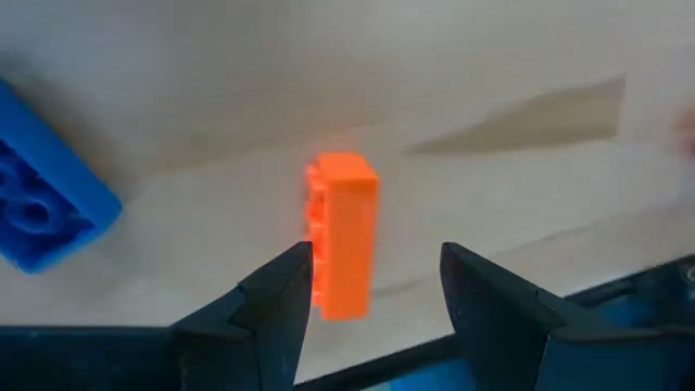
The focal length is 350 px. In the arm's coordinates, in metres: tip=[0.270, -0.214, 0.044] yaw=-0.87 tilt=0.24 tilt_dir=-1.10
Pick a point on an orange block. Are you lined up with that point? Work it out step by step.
Orange block: pixel (344, 230)
Going straight down, the gripper lands at: (367, 234)
Offset right in the picture ≈ -0.008 m
Offset up in the picture ≈ 0.003 m
Picture right, in the arm's axes = (cos(yaw), sin(yaw)) = (cos(-0.87), sin(-0.87)) = (0.645, -0.764)
Picture up, in the arm's axes = (-sin(yaw), cos(yaw)) = (0.764, 0.645)
Move = offset right · picture right + offset up · picture up = -0.008 · (0.645, -0.764) + 0.003 · (0.764, 0.645) = (-0.003, 0.008) m
Goal = tip + move = (0.270, -0.214) + (-0.003, 0.008) = (0.267, -0.206) m
Distance to move = √((-0.003)² + 0.008²) = 0.009 m
Lined up (within 0.02 m)? 0.009 < 0.02, so yes
